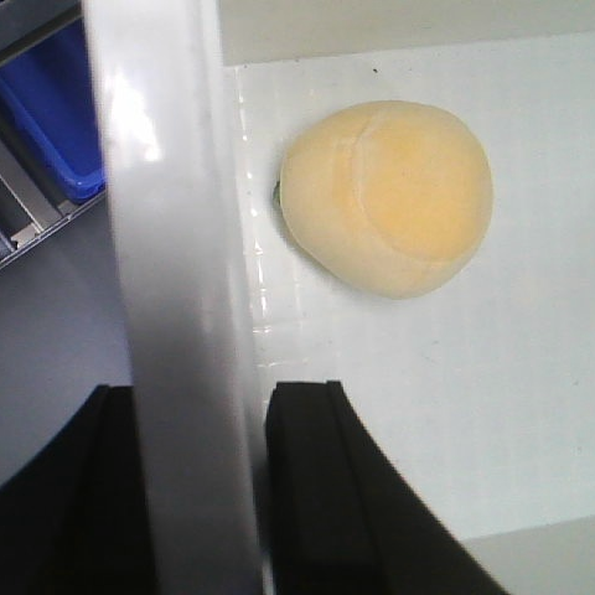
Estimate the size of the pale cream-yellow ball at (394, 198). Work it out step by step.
Physical size ≈ 9.5 cm
Edges: (277, 179), (490, 215)
Size in pixels = √((490 − 277)² + (215 − 179)²) = 216 px
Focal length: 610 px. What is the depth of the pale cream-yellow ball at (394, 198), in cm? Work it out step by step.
Depth = focal length × physical size ÷ size in pixels = 610 × 9.5 ÷ 216 = 26.8 cm
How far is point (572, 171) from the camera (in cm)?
31.9
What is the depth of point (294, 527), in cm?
6.9
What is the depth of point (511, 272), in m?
0.315
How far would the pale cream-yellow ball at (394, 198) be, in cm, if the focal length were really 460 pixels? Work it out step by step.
Depth = focal length × physical size ÷ size in pixels = 460 × 9.5 ÷ 216 = 20.2 cm
